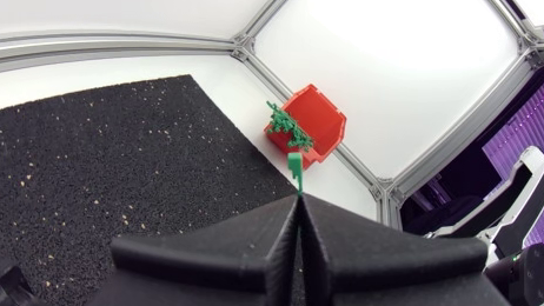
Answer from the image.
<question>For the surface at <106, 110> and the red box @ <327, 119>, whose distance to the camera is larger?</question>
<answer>red box @ <327, 119></answer>
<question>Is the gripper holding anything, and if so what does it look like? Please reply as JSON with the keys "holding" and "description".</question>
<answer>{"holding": true, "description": "a small green piece pinched at the fingertips"}</answer>
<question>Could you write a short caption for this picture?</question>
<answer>A dark robot gripper holds a small green piece near a red bin beside a speckled black mat.</answer>
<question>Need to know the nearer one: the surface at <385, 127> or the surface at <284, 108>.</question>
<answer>surface at <284, 108></answer>
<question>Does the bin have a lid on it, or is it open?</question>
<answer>The bin is open, with no lid on it.</answer>
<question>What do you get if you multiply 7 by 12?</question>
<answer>84</answer>
